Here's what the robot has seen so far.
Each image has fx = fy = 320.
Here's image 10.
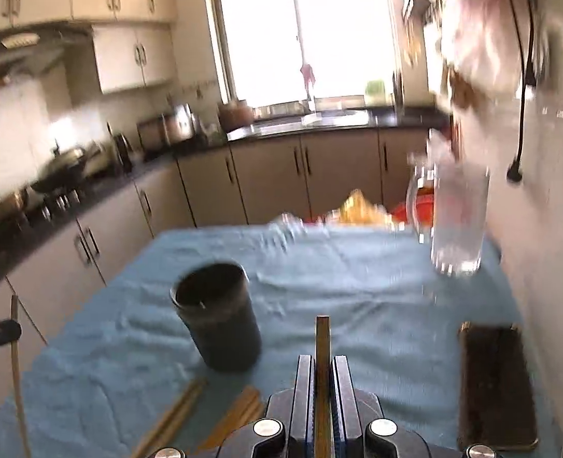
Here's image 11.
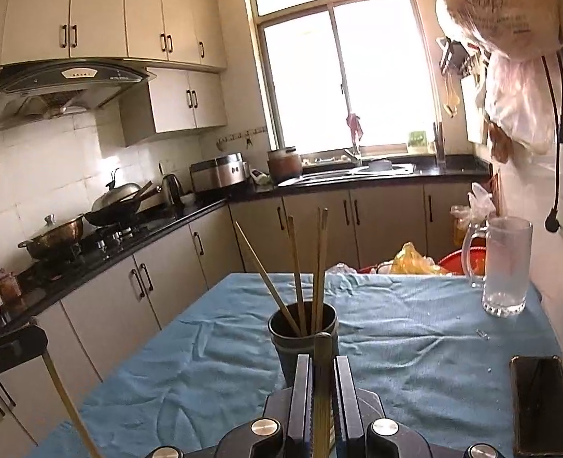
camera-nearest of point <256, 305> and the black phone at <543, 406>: The black phone at <543, 406>
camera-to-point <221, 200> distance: 72.2 inches
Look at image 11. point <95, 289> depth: 41.6 inches
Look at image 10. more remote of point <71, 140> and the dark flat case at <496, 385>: Point <71, 140>
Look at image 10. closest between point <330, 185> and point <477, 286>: Point <477, 286>
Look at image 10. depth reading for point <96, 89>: 56.9 inches
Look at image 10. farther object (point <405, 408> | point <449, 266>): Point <449, 266>
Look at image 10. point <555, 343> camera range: 13.8 inches
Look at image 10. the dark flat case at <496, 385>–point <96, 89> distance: 78.6 inches
